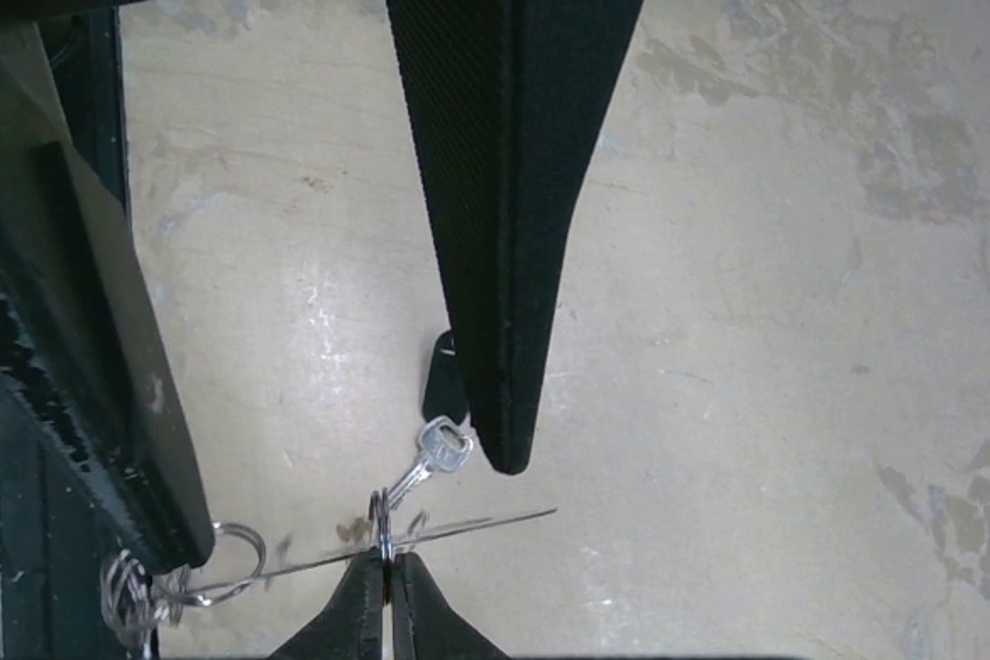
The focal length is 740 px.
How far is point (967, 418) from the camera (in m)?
0.390
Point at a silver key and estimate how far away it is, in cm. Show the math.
Location: (442, 444)
Edge pixels: (390, 509), (459, 427)
Apparent size = sqrt((459 - 390)^2 + (509 - 427)^2) = 107 px
Real size ≈ 5.2 cm
Distance from the camera = focal length * real size / apparent size = 740 * 5.2 / 107 = 36.0 cm
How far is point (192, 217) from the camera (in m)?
0.365
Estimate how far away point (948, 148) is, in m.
0.433
